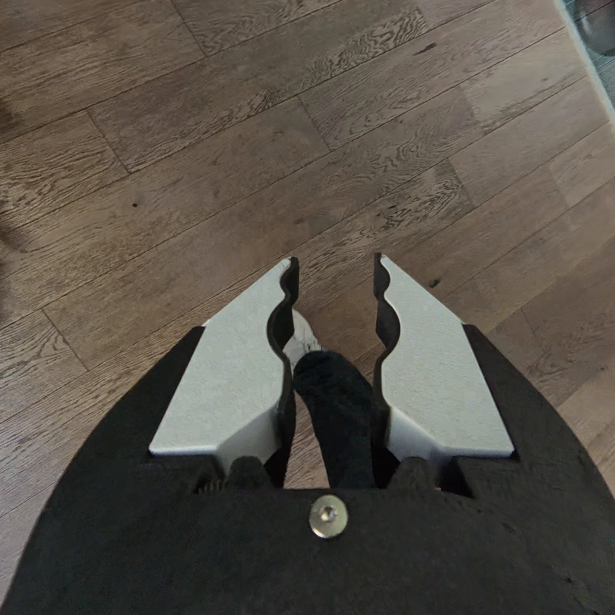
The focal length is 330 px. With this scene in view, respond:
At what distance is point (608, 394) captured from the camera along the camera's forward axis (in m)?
0.985

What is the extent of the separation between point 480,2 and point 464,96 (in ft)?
0.965

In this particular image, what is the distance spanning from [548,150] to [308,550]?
49.92 inches

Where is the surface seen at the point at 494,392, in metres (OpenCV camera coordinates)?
(0.043, 0.019, 0.071)

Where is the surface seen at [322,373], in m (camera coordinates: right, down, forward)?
(0.035, 0.122, 0.631)

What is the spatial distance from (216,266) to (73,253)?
0.970ft

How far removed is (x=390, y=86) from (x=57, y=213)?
86.8cm

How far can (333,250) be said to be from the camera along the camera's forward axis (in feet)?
2.759

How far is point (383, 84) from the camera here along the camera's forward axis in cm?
83.6

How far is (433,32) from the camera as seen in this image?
0.848m

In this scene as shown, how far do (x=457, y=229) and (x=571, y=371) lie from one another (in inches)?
23.08

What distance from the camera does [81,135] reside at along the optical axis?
0.750 m

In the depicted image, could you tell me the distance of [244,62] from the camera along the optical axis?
0.786 m

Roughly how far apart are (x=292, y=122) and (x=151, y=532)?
912 millimetres

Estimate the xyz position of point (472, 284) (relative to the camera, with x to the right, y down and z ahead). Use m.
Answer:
(0.486, -0.074, 0.901)

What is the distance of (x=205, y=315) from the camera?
80.7cm

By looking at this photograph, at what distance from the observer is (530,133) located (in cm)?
90.5

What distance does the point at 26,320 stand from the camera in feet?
2.492
